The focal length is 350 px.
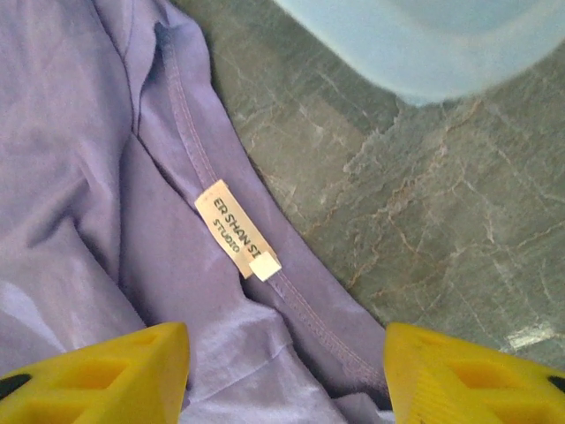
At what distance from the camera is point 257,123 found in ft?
0.47

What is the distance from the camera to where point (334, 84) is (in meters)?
0.13

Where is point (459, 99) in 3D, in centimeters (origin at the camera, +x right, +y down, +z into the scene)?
(6.2, -3.9, 12.2)

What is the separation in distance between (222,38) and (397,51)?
0.232 feet

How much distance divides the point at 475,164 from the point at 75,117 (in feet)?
0.54

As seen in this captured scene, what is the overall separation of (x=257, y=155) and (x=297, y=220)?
32 mm

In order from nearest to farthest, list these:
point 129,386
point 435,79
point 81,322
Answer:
point 129,386 < point 435,79 < point 81,322

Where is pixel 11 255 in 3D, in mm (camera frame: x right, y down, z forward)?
(-118, 20, 147)

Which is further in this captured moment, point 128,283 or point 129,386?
point 128,283

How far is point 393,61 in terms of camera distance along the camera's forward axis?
0.12m

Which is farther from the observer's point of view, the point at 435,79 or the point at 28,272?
the point at 28,272

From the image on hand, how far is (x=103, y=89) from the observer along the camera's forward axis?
0.489 feet

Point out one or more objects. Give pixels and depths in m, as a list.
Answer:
- small white label (234, 230): 0.143 m

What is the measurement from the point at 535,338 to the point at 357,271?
0.07m

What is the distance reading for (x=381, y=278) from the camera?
5.37 inches

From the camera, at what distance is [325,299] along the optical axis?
0.470 ft

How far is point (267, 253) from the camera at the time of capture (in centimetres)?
14.2

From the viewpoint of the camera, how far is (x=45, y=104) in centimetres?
15.4
